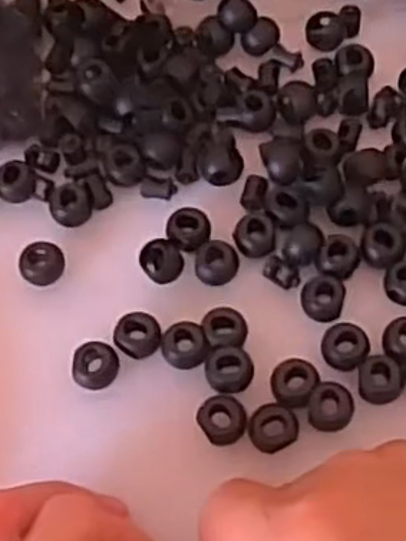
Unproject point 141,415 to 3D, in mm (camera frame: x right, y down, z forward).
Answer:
(-23, 53, 336)

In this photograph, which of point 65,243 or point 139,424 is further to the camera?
point 65,243

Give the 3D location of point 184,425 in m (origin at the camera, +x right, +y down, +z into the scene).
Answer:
(-0.007, 0.056, 0.331)

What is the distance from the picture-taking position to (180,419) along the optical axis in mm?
332

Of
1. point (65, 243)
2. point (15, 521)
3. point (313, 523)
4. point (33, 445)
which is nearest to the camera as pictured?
point (313, 523)

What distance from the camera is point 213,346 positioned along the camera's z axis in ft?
1.10

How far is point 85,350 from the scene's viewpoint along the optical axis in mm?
339

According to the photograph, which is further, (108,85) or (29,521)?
(108,85)

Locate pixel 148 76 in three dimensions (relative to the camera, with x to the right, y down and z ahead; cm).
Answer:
(-2.4, -8.4, 39.6)

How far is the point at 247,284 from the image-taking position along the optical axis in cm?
35.4

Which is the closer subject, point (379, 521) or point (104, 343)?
point (379, 521)

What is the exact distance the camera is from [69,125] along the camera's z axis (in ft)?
1.25

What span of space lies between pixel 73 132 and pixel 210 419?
0.445ft

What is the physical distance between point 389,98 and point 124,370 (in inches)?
6.34

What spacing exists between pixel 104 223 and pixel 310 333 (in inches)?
3.84

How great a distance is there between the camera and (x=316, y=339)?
34.0 centimetres

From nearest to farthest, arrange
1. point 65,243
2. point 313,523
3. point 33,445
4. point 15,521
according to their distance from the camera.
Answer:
point 313,523 < point 15,521 < point 33,445 < point 65,243

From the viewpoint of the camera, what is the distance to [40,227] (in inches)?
14.82

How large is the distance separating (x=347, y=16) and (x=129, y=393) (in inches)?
7.59

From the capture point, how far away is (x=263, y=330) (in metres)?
0.34

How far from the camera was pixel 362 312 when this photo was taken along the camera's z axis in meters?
0.35

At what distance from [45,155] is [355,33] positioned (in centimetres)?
14.8

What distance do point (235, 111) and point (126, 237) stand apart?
2.84 inches
